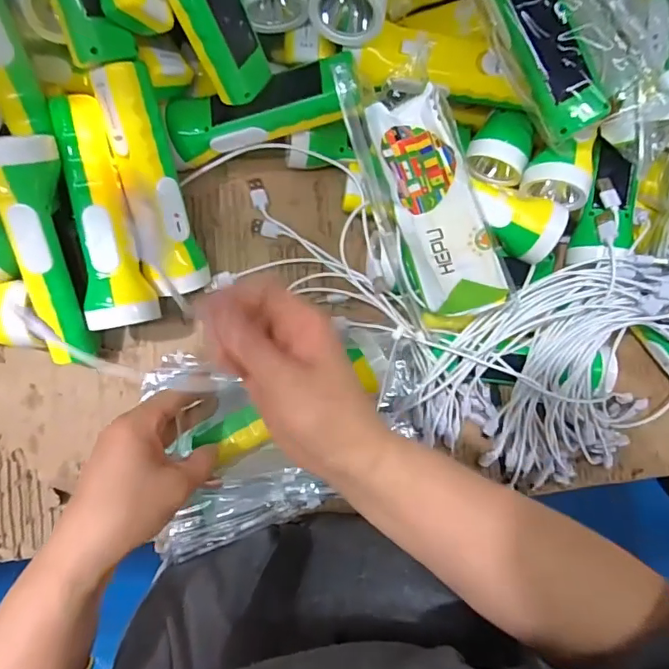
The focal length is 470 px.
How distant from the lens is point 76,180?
1.128 feet

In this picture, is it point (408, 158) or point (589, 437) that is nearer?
point (408, 158)

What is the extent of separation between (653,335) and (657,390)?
63mm

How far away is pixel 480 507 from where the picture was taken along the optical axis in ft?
0.840

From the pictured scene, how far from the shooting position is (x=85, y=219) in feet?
1.127

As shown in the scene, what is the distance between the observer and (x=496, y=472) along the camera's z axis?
1.509 ft

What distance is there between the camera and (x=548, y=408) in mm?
418

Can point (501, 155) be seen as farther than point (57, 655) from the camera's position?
Yes

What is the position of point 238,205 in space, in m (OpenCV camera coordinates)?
(-0.088, -0.118, 0.433)

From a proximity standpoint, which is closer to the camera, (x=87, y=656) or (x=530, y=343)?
(x=87, y=656)

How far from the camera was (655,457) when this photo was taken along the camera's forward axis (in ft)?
1.584

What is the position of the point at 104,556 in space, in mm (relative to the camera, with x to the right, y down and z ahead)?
(-125, 121, 257)

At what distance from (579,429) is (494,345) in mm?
115

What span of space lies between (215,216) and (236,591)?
0.303 meters

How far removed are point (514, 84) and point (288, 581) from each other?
1.290 ft

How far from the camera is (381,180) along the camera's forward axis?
0.359m

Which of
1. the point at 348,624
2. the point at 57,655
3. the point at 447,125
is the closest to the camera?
the point at 57,655

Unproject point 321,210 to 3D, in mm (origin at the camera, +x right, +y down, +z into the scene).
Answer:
(-12, -116, 443)

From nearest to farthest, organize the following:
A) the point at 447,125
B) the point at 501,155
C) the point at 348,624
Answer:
1. the point at 348,624
2. the point at 447,125
3. the point at 501,155

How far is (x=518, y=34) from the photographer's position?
33.4cm

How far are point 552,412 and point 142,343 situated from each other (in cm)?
36.7

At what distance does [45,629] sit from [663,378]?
0.543m

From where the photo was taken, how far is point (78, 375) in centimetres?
40.8
